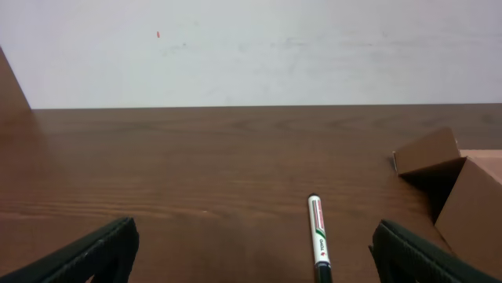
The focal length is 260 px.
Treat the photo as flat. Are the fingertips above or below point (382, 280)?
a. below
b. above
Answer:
b. above
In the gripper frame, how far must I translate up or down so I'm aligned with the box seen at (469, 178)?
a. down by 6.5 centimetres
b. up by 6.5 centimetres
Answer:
a. down by 6.5 centimetres
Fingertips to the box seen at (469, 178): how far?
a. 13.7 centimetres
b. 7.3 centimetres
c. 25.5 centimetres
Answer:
c. 25.5 centimetres
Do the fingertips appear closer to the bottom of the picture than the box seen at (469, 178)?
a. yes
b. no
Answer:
a. yes
